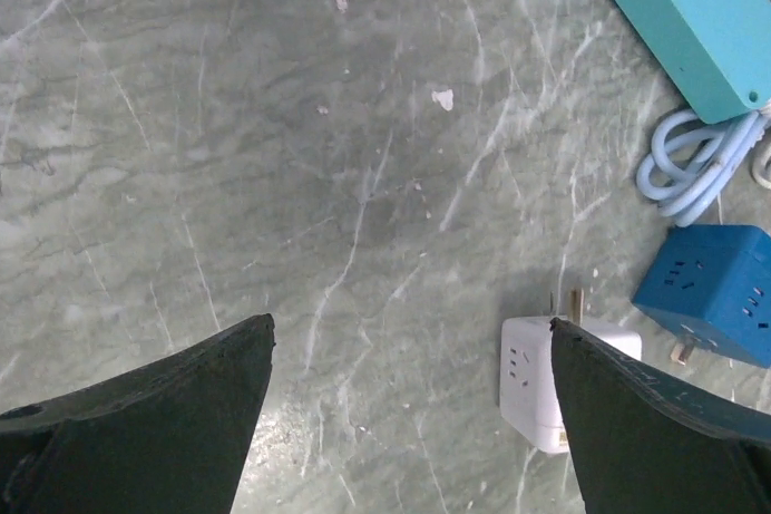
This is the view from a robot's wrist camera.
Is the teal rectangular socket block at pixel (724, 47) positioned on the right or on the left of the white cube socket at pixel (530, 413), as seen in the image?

Right

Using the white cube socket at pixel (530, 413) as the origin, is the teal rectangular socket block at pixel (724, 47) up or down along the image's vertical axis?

Up

